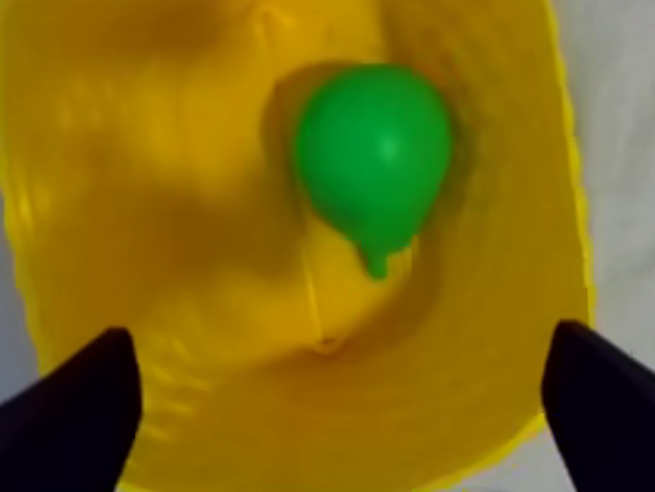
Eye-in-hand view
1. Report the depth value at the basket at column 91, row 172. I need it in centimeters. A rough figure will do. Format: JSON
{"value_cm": 23}
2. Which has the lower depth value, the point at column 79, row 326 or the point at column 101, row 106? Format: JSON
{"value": "point at column 79, row 326"}
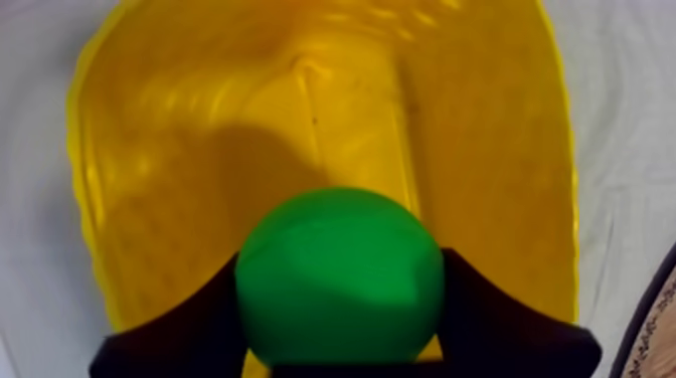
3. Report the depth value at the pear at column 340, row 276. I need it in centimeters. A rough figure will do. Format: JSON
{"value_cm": 10}
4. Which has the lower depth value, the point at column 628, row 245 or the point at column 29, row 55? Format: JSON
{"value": "point at column 29, row 55"}
